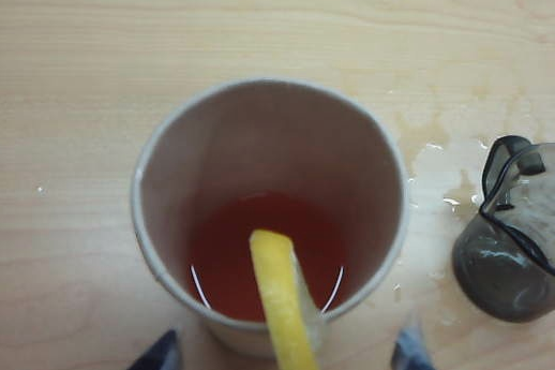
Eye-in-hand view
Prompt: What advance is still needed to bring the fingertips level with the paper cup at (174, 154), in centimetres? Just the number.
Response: 5.8

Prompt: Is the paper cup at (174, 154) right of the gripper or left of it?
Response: left

